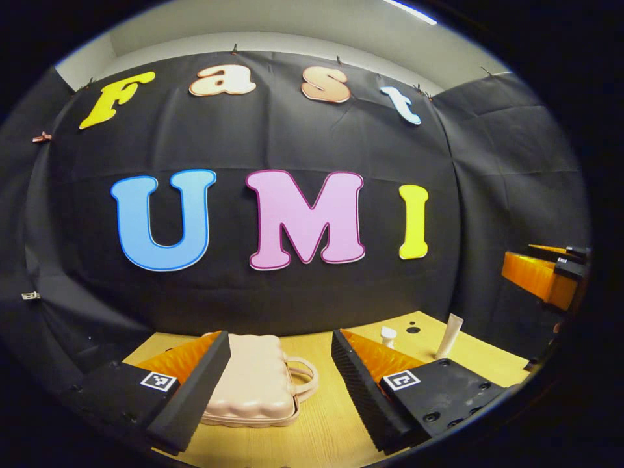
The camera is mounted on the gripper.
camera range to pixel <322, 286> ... 661 mm.
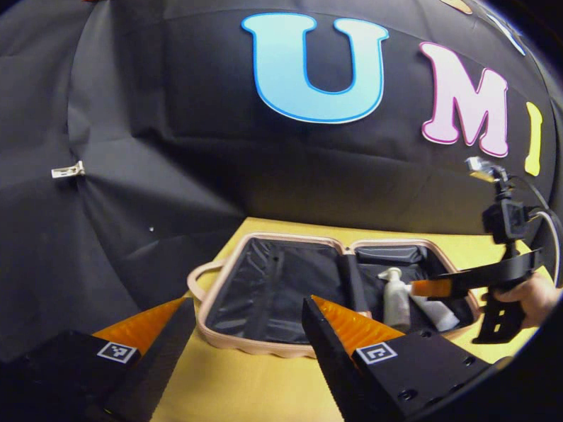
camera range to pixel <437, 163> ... 482 mm.
